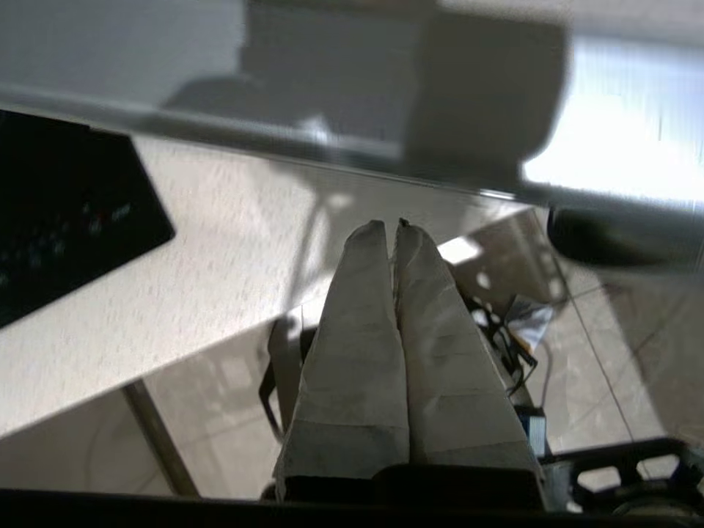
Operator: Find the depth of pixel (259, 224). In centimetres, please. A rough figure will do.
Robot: approx. 39cm
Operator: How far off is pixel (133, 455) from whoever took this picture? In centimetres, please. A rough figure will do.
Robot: approx. 115cm
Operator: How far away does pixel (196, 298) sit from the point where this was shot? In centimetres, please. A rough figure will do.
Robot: approx. 41cm
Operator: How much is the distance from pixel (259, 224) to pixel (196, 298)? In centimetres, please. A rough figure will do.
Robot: approx. 9cm
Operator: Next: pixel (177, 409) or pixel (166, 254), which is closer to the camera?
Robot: pixel (166, 254)
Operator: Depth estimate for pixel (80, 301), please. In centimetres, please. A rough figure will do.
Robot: approx. 43cm
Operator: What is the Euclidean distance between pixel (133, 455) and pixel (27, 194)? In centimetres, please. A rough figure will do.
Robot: approx. 94cm
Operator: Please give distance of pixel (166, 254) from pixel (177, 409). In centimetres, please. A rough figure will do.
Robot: approx. 101cm
